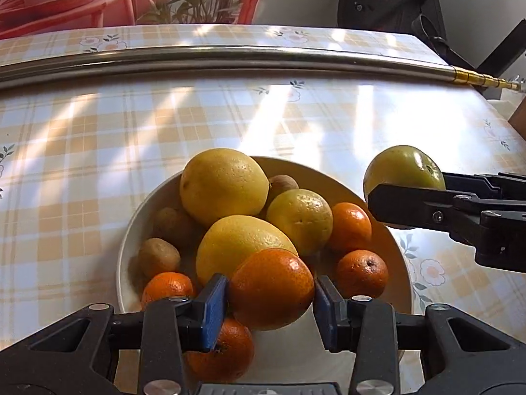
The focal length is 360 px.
> will need to grip the round orange mandarin, how wide is it
Report lengths in centimeters. Roughly is fine.
3 cm
> Estimate the distance between the camera and the pale round ceramic bowl. Report lengths in centimeters. Roughly is fine.
25 cm
> please estimate depth for the round orange mandarin
Report lengths in centimeters. Roughly is fine.
13 cm
